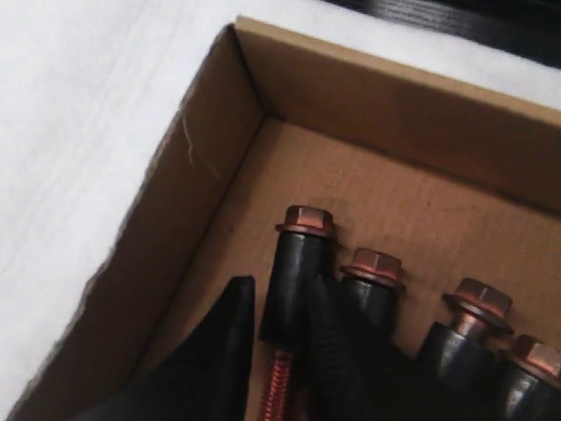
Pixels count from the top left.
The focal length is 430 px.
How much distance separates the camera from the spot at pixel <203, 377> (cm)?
~7.6 cm.
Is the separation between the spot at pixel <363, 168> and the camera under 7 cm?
No.
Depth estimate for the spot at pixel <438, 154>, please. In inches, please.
~5.5 in.
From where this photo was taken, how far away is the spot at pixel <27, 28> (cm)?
~20.2 cm.
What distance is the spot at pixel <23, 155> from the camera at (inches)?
~7.1 in.
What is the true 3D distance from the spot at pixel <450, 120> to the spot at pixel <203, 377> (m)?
~0.092 m.
